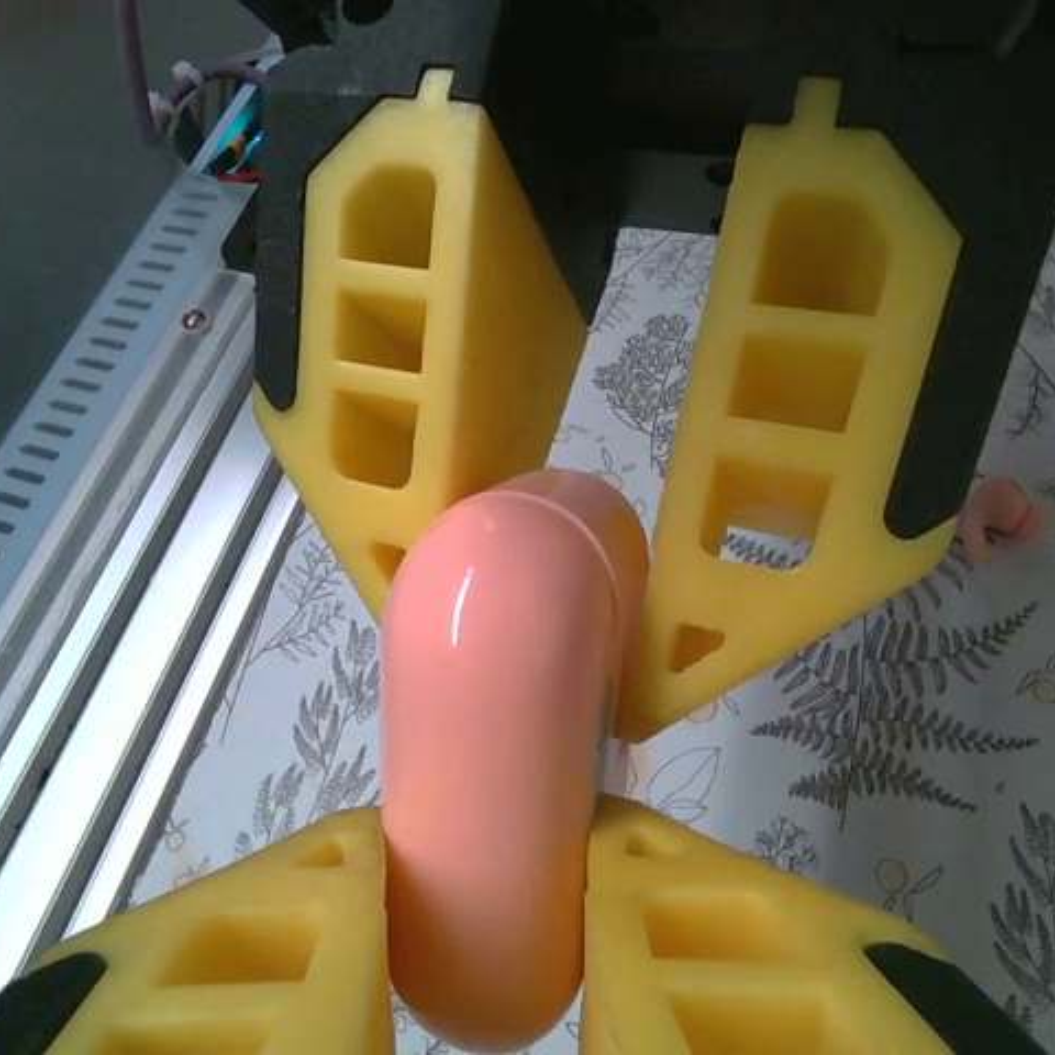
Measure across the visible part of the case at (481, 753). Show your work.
Physical span ≈ 2.0 cm
Edge pixels: (382, 737), (597, 772)
Span in the image = √((597 − 382)² + (772 − 737)²) = 218 px
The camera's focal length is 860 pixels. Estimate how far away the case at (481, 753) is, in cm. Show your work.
Depth = focal length × physical span ÷ span in the image = 860 × 2.0 ÷ 218 = 7.9 cm
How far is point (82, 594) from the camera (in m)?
0.299
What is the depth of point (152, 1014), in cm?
5.8
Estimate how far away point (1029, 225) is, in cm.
7.0
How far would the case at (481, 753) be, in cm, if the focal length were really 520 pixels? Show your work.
Depth = focal length × physical span ÷ span in the image = 520 × 2.0 ÷ 218 = 4.8 cm
